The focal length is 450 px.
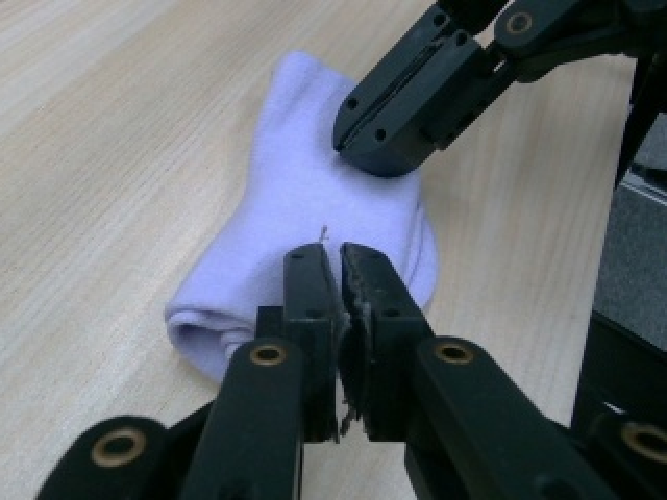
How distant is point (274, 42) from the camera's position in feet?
0.61

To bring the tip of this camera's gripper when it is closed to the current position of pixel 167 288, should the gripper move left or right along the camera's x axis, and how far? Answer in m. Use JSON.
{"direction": "left", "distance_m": 0.047}

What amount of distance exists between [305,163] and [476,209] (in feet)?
0.26

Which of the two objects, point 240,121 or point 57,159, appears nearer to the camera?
point 57,159

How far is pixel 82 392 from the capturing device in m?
0.11

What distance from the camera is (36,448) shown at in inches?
3.86

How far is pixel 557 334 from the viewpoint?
5.84 inches

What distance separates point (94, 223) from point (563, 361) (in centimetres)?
14.8

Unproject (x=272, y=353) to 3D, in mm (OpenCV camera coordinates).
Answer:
(-9, 15, 67)

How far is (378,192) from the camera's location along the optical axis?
11.3 centimetres

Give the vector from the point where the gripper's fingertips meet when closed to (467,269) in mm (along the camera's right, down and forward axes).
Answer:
(44, -1, 38)

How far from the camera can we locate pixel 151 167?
5.58 inches

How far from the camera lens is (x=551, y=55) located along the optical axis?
102mm

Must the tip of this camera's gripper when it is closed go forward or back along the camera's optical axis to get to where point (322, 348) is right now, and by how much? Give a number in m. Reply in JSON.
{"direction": "back", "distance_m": 0.042}

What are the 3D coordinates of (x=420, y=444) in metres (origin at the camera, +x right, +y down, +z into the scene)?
(0.013, 0.030, 0.070)

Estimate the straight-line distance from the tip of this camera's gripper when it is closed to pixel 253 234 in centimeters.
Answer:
2.6

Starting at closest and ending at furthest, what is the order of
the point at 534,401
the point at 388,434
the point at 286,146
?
the point at 388,434
the point at 286,146
the point at 534,401

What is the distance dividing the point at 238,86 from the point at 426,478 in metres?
0.15

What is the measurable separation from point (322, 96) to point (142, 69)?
0.08 m

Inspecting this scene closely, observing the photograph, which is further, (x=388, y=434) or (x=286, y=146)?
(x=286, y=146)

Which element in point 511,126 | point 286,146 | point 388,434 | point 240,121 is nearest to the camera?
point 388,434

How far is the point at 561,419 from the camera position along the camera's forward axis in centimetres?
13.5

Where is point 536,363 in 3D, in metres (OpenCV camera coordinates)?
(0.061, 0.034, 0.142)

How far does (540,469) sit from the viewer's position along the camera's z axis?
4.7cm

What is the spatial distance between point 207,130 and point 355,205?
7.4 cm

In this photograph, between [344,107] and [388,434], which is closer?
[388,434]
